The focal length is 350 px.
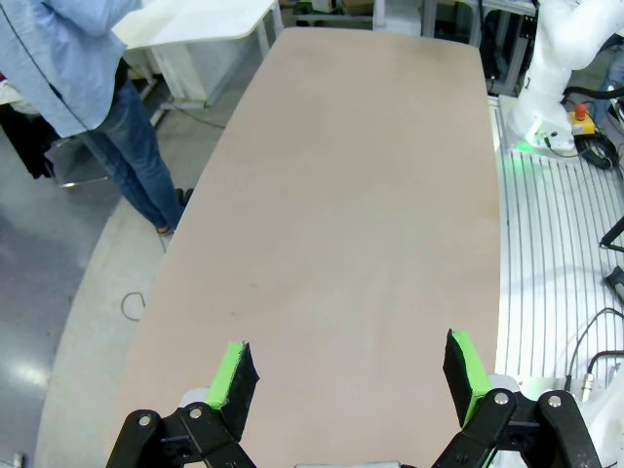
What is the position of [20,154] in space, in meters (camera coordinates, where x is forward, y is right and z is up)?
(1.703, -1.926, 0.562)

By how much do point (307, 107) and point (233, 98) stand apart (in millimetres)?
1809

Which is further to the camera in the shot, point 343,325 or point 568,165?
point 568,165

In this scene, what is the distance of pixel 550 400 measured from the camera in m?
0.079

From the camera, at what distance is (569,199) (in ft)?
2.538

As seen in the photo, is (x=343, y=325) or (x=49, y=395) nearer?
(x=343, y=325)

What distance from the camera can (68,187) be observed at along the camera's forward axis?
2.059 meters

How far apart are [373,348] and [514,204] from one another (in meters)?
0.540

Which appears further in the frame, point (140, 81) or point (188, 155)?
point (140, 81)

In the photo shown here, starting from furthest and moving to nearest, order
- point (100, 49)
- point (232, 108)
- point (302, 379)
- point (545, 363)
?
1. point (232, 108)
2. point (100, 49)
3. point (545, 363)
4. point (302, 379)

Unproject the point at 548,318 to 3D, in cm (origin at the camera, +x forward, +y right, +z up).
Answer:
(62.0, 49.8, -16.6)

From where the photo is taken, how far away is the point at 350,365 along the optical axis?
1.664 ft

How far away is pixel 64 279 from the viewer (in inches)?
67.14

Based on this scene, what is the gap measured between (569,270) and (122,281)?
6.187ft

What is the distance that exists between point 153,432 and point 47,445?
6.716 feet

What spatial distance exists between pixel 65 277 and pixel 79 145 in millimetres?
1182

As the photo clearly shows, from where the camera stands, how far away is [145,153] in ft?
4.020

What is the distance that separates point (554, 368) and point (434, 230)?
391 mm

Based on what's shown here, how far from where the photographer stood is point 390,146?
2.306 feet

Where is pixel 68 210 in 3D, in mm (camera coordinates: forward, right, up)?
(1955, -1627, 198)

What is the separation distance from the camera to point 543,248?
698 mm

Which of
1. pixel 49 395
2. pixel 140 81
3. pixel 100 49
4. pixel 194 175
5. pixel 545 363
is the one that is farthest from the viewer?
pixel 140 81

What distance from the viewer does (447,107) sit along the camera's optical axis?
2.459 feet
